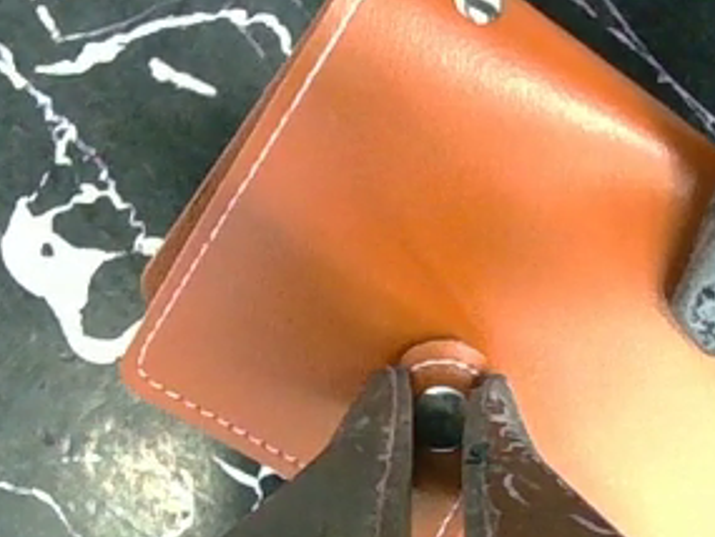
How far from the camera would you say the snap near [440, 417] is?

5.6 inches

From where this photo was taken, how far away is the spot at pixel [640, 277]?

5.6 inches

Work out how much farther the spot at pixel [109, 249] lies from the camera than the spot at pixel [568, 171] does.

1.0 inches

